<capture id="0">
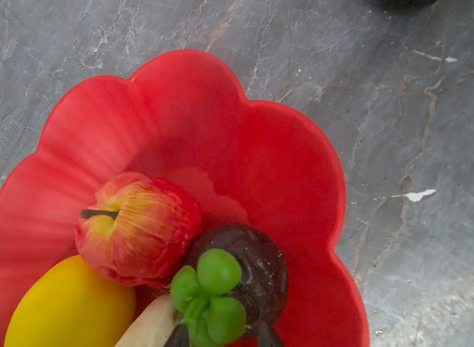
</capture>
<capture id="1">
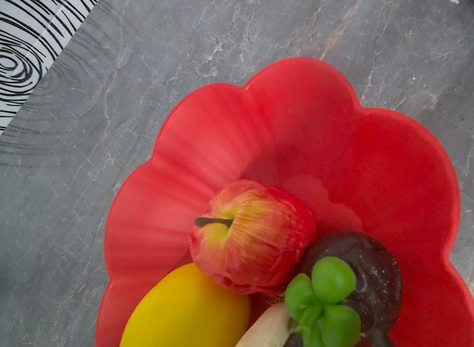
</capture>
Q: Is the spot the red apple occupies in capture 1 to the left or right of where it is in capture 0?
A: Right.
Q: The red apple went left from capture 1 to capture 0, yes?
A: Yes.
